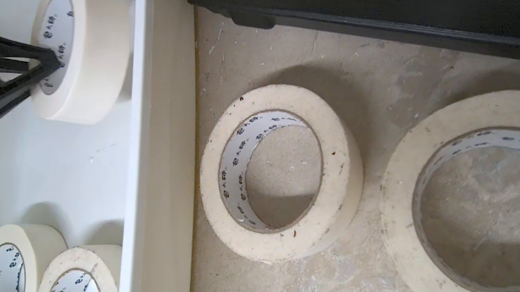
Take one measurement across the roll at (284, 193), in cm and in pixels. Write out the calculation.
Actual size ≈ 11.4 cm
Edge pixels: (257, 88), (301, 256)
Size in pixels = √((301 - 257)² + (256 - 88)²) = 174 px
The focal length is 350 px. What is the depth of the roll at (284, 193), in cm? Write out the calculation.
Depth = focal length × actual size / size in pixels = 350 × 11.4 / 174 = 22.9 cm
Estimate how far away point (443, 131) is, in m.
0.194
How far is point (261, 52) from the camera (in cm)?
30.4
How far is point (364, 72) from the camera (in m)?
0.258
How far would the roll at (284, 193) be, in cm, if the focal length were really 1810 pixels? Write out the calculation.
Depth = focal length × actual size / size in pixels = 1810 × 11.4 / 174 = 118.6 cm
